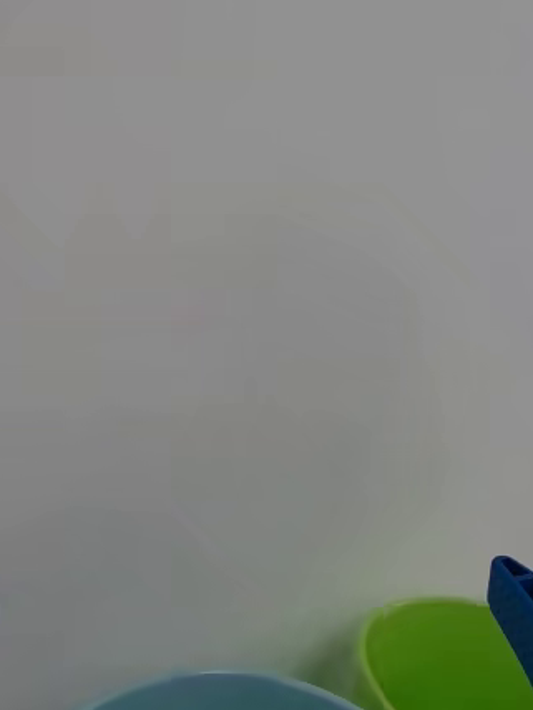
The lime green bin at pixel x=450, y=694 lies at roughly 407 millimeters from the camera.
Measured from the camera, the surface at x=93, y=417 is 257 millimeters away.
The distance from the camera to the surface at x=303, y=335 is 314 millimeters.
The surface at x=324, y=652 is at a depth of 371 millimeters.
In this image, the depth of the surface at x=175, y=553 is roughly 295 millimeters.
